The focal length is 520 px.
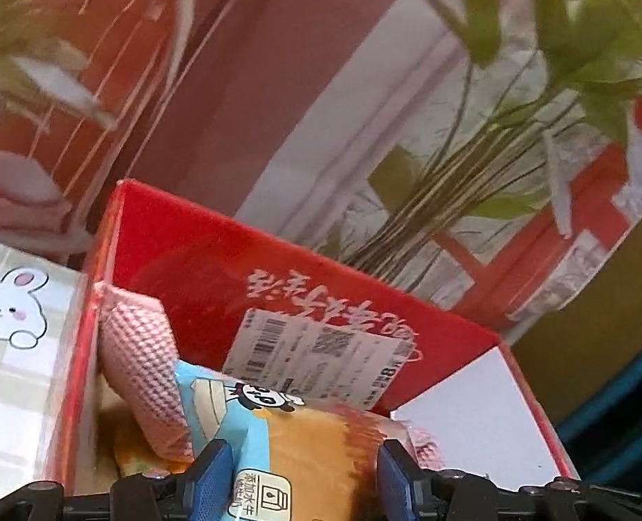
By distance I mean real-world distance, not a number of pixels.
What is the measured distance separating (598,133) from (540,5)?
153 mm

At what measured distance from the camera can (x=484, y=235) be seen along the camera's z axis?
1.761ft

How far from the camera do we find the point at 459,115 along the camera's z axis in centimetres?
44.1

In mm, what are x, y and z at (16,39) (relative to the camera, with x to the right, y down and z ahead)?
(-225, -175, 312)

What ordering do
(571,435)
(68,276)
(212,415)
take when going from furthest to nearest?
(571,435), (68,276), (212,415)

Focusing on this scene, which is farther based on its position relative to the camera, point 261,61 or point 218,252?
point 261,61

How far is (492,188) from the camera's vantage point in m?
0.498

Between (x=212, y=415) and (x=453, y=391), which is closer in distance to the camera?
(x=212, y=415)

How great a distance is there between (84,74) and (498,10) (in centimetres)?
33.5

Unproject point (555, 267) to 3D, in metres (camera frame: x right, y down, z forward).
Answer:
(0.267, 0.002, 0.542)

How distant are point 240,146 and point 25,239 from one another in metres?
0.214

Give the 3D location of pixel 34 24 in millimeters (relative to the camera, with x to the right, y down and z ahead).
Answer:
(-209, -184, 310)

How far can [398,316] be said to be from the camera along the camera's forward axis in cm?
33.8

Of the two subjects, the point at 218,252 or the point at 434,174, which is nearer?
the point at 218,252

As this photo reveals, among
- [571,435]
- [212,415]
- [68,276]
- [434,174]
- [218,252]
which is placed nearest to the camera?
[212,415]

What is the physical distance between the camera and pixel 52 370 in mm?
277

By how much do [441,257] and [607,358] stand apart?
371mm

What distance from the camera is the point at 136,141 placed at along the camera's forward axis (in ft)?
1.287

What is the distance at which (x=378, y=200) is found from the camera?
49.3cm

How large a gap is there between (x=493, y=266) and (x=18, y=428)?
490mm

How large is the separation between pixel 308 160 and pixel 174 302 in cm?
20.4

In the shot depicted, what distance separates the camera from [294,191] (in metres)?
0.464

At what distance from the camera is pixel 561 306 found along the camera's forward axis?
1.828 feet
